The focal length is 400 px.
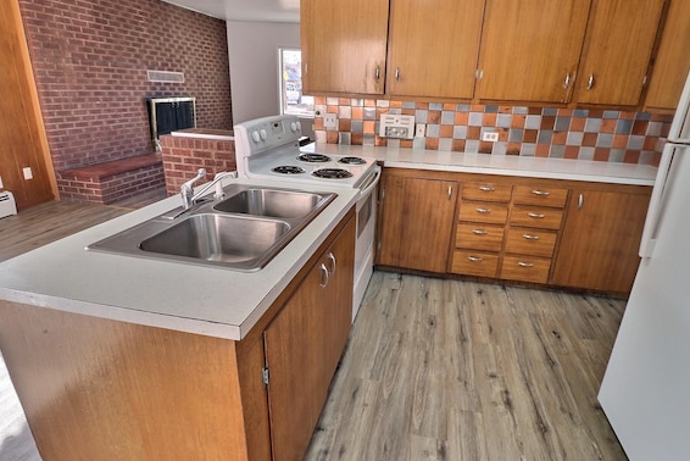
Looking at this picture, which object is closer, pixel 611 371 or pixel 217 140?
pixel 611 371

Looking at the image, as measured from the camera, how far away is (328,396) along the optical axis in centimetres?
187

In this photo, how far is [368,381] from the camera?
1.97 m

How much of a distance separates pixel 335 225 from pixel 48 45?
4301 mm

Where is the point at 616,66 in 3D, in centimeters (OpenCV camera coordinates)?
(174, -105, 250)

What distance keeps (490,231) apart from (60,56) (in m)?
4.59

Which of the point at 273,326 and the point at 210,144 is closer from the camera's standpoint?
the point at 273,326

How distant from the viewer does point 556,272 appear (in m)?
2.74

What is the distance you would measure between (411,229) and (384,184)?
383 millimetres

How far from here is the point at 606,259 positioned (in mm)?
2623

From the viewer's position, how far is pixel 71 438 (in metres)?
1.14

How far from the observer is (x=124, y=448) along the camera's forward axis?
1.08 metres

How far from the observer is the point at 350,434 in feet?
5.51

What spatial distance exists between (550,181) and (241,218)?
2047 millimetres

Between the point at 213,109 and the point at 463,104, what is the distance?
17.9 feet

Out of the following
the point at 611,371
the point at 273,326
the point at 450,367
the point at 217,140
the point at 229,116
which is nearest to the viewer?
the point at 273,326

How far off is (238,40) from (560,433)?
24.6 ft

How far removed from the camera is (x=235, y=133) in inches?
85.5

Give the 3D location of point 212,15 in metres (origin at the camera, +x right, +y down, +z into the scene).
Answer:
(-2.19, -3.57, 6.64)

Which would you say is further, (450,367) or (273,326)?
(450,367)

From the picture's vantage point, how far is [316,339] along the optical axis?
1463mm

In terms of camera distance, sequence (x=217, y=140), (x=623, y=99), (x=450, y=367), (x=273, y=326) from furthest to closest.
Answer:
(x=217, y=140), (x=623, y=99), (x=450, y=367), (x=273, y=326)

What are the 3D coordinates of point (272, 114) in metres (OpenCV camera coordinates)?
(-1.37, -2.20, 7.55)
